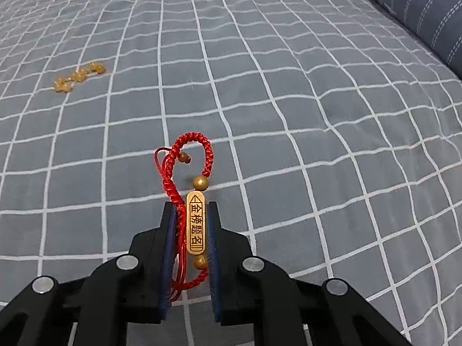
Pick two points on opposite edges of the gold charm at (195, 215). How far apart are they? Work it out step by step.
Physical size ≈ 3.0 cm
Opposite edges: (195, 190), (196, 255)
Size in the image = √((196 − 195)² + (255 − 190)²) = 65 px
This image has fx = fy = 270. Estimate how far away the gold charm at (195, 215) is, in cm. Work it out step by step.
Distance = focal length × physical size / size in the image = 270 × 3.0 / 65 = 12.5 cm
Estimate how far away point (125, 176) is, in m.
0.195
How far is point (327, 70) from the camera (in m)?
0.257
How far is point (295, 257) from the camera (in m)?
0.157
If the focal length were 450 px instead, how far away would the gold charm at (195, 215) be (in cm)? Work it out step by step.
Distance = focal length × physical size / size in the image = 450 × 3.0 / 65 = 20.8 cm
